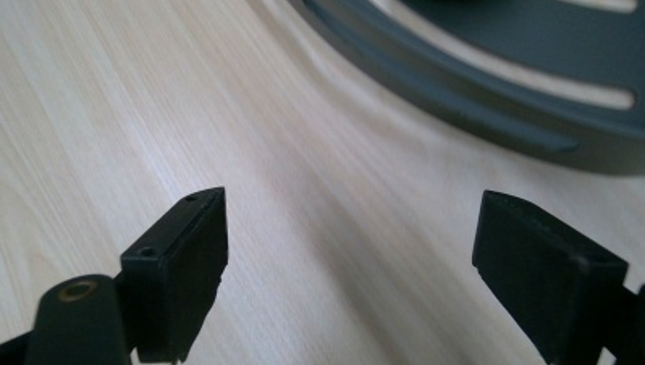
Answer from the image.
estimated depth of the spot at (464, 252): 13.6 cm
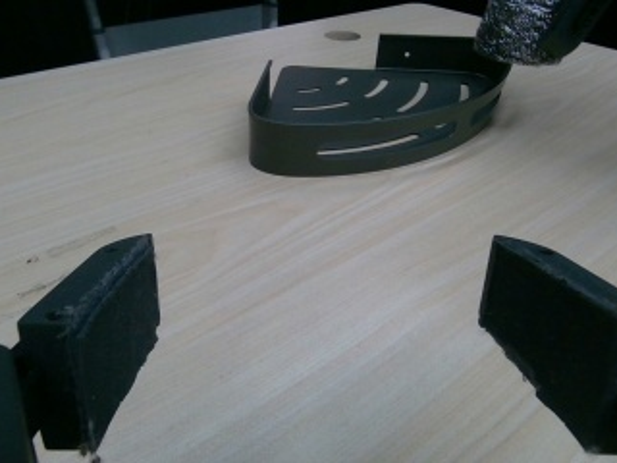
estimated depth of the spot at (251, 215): 26.6 cm
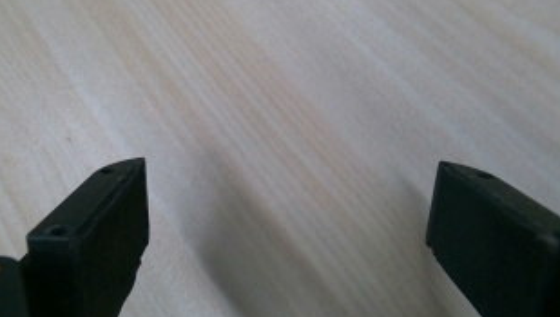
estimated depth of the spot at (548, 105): 11.4 cm
